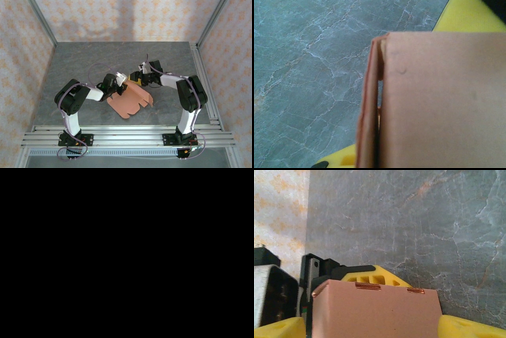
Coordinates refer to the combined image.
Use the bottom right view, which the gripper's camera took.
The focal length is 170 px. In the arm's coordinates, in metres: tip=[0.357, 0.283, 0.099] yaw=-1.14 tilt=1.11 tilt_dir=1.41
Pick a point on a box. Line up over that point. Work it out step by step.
Box: at (377, 327)
Spot straight below the gripper: (457, 307)
Error right in the image ~ -0.007 m
Error up in the image ~ -0.005 m
Image right, in the arm's axes = (cos(yaw), sin(yaw)) = (cos(-1.14), sin(-1.14)) = (0.418, -0.909)
Image up, in the arm's axes = (-sin(yaw), cos(yaw)) = (0.909, 0.418)
Move = error right * image right + error up * image up = -0.007 * (0.418, -0.909) + (-0.005) * (0.909, 0.418) = (-0.007, 0.004) m
Target = tip + move = (0.357, 0.283) + (-0.007, 0.004) = (0.350, 0.287) m
Distance to move = sqrt((-0.007)**2 + 0.004**2) = 0.008 m
Lined up to begin with (within 0.02 m)? 0.008 < 0.02, so yes
